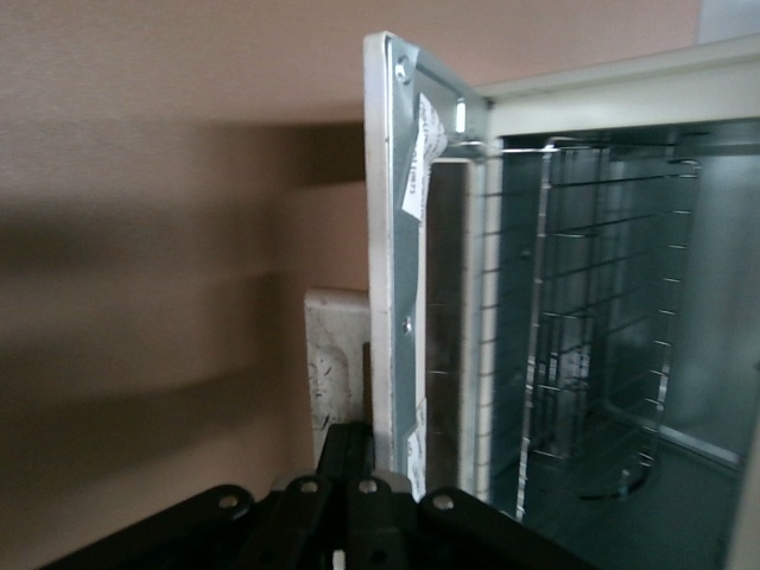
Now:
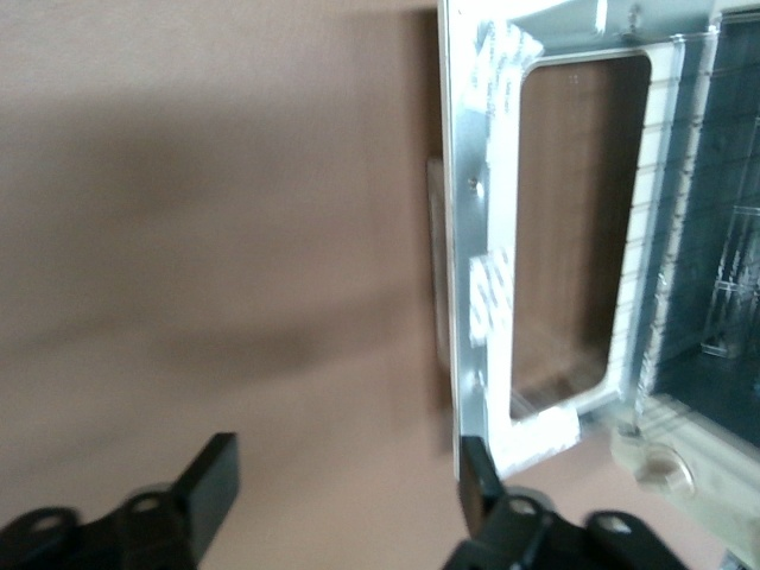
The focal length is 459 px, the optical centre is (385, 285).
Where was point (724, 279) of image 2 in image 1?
[542, 384]
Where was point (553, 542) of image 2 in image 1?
on the gripper
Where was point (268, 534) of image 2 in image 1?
out of view
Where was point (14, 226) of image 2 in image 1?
out of view
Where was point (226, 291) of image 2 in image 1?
out of view
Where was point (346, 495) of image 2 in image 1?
out of view
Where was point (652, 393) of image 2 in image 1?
hidden
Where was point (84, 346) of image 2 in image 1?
out of view
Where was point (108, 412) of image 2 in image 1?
out of view
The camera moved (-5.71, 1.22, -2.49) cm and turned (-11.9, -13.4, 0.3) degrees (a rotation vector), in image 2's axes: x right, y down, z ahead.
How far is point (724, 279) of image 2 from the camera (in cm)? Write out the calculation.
Match in image 1: (542, 384)
Lens distortion: small
Corrected for the turn = (542, 384) rotated by (11.9, 13.4, -0.3) degrees = (670, 291)
Shift in x = 670 - 724 = -54 px
Pixels from centre = 670 - 385 = 285 px
Depth = (focal length × move right - pixels from centre × move ahead) / shift = (459 × (-5.71) - 285 × (-2.49)) / (-54) = (-2620.89 - (-709.65)) / (-54) = -1911.24 / (-54) = 35.4 cm
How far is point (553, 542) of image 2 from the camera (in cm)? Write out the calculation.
Match in image 1: it moves with the camera, so can't triangulate
Depth by eye ≈ 9.3 cm
